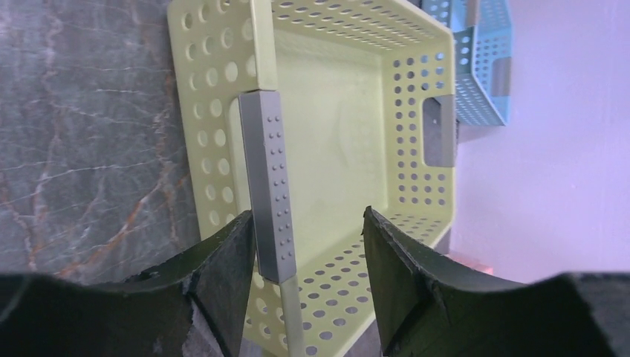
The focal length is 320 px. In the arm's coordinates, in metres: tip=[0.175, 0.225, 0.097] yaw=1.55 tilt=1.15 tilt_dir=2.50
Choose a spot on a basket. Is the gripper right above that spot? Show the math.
Basket: pixel (348, 59)
Where the gripper would land: (199, 201)
Offset right in the picture ≈ 0.164 m
Offset up in the picture ≈ 0.127 m
Picture right, in the arm's axes = (cos(yaw), sin(yaw)) = (cos(1.55), sin(1.55)) = (0.021, 1.000)
Picture up, in the arm's axes = (-sin(yaw), cos(yaw)) = (-1.000, 0.021)
Move = offset right · picture right + offset up · picture up = 0.164 · (0.021, 1.000) + 0.127 · (-1.000, 0.021) = (-0.124, 0.167) m
New position = tip + move = (0.175, 0.225) + (-0.124, 0.167) = (0.051, 0.392) m
Distance to move = √((-0.124)² + 0.167²) = 0.208 m
Lined up (within 0.02 m)? 0.208 ≥ 0.02, so no
